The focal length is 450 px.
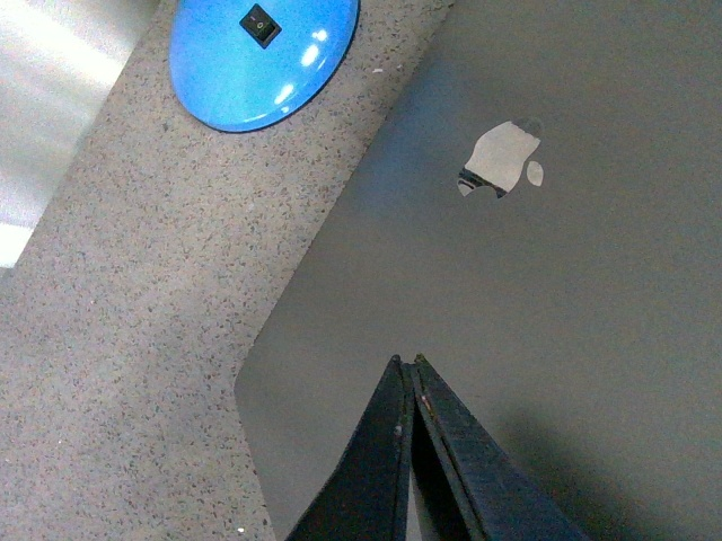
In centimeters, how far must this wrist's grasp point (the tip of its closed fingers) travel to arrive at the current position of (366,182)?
15.1

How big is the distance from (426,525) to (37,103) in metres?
0.391

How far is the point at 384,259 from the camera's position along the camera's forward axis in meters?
0.223

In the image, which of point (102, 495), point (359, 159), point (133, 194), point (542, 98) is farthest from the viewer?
point (133, 194)

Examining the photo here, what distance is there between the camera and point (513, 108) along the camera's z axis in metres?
0.205

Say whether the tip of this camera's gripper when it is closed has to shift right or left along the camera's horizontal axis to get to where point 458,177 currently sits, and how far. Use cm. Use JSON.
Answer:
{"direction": "right", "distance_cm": 3.6}

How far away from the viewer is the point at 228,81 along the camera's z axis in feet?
0.886

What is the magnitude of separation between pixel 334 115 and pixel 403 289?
11.4 cm

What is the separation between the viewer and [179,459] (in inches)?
10.12

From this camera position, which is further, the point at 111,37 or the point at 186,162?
the point at 111,37

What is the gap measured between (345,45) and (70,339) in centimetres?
26.9

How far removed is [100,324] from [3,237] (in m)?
0.117

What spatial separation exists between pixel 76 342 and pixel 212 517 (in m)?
0.160

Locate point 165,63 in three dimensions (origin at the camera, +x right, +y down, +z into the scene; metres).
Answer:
(-0.142, -0.156, 0.325)

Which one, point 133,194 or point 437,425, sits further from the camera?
point 133,194

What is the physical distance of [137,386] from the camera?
0.280 meters

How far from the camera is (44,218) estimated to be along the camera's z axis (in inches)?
13.72

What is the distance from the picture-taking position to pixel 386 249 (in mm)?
223

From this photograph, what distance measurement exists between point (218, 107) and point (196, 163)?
0.131 feet

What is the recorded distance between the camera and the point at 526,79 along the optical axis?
204 millimetres

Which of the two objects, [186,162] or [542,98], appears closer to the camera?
[542,98]

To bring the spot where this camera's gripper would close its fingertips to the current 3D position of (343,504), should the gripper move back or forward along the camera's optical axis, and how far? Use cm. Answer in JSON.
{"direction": "back", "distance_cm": 4.2}

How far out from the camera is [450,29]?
23.2 centimetres

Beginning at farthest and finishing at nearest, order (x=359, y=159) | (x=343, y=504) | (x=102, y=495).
(x=102, y=495)
(x=359, y=159)
(x=343, y=504)

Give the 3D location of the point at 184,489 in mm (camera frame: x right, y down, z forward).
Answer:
(-99, 120, 252)

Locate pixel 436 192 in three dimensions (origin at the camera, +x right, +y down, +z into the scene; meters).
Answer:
(0.036, -0.041, 0.217)

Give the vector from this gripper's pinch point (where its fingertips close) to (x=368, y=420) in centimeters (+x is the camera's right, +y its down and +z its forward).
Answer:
(-0.9, 0.6, -2.6)
